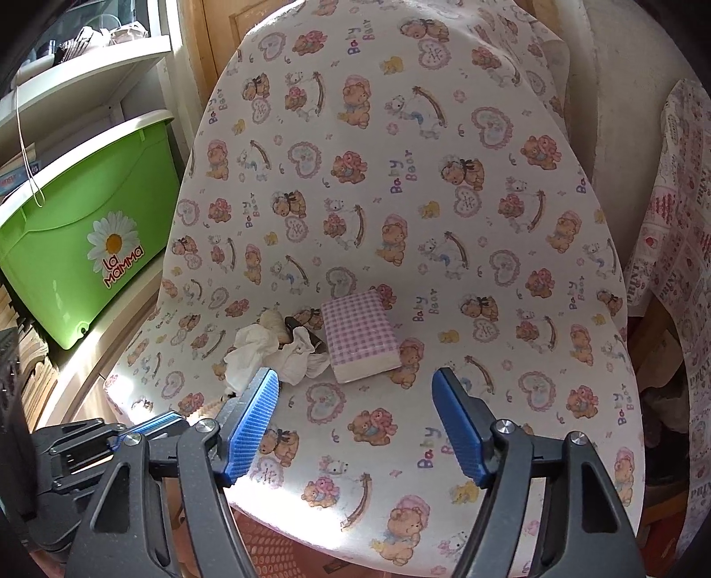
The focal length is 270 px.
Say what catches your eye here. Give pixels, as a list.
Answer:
- green box (89, 249)

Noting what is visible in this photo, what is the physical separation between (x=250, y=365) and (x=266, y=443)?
2.42 inches

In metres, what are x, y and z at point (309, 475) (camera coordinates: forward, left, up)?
(0.155, 0.031, -0.118)

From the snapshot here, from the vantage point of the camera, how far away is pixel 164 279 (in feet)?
1.082

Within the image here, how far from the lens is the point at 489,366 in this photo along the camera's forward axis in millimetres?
195

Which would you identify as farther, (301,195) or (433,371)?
(301,195)

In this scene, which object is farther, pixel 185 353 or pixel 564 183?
pixel 185 353

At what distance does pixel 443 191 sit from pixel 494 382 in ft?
0.533

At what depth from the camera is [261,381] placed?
0.334 feet

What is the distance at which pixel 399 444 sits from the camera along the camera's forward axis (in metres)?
0.164

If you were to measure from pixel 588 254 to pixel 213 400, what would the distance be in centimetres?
37.6

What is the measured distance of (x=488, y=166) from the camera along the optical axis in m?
0.187

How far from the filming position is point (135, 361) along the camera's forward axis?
0.261 m

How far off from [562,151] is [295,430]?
302 mm

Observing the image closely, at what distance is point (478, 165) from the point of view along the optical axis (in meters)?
0.190

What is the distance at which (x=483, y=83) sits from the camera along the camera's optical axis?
14.1 centimetres

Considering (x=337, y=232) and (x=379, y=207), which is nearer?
(x=379, y=207)

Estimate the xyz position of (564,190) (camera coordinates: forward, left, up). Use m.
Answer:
(0.165, -0.176, 0.092)
